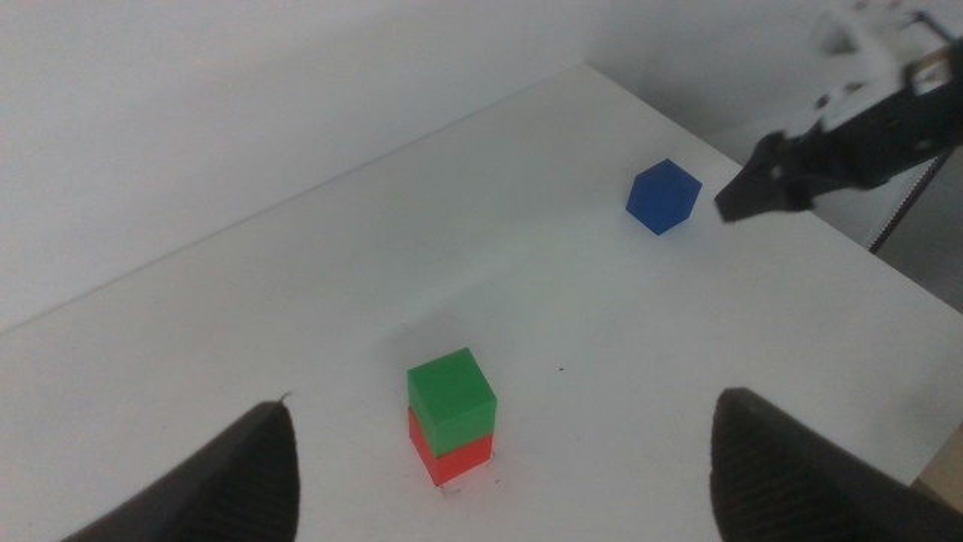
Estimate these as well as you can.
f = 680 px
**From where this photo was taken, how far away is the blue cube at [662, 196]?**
~69.7 centimetres

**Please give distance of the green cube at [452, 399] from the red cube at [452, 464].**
~7.9 centimetres

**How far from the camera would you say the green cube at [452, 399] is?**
~48.3 centimetres

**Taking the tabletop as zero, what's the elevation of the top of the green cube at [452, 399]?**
~10.7 centimetres

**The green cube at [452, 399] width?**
~5.7 centimetres

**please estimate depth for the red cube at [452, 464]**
~53.5 centimetres

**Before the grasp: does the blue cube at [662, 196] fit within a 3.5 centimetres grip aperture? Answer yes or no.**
No

